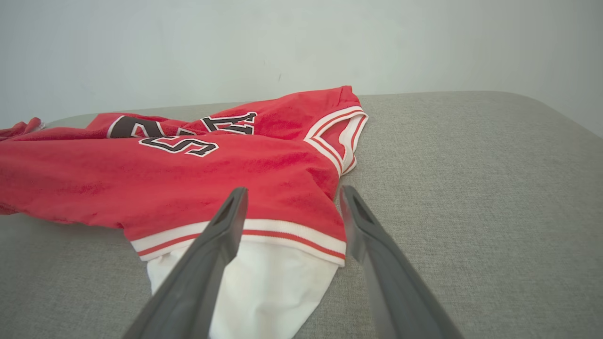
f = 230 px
Which one is more distant from the lens: the surface at column 323, row 309 or the surface at column 148, row 40? Answer in a sentence.
Answer: The surface at column 148, row 40 is deeper.
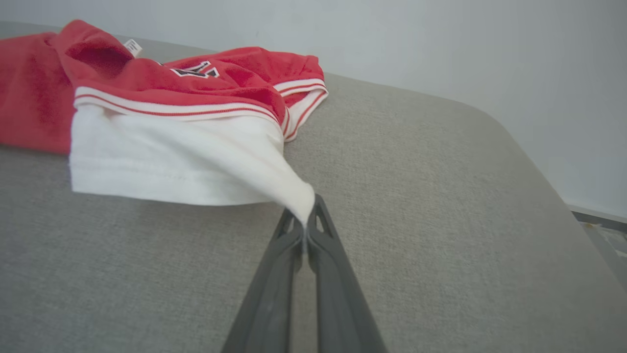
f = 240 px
Which one is more distant from the lens: the surface at column 498, row 157 or the surface at column 527, row 280? Answer in a sentence.
Answer: The surface at column 498, row 157 is deeper.
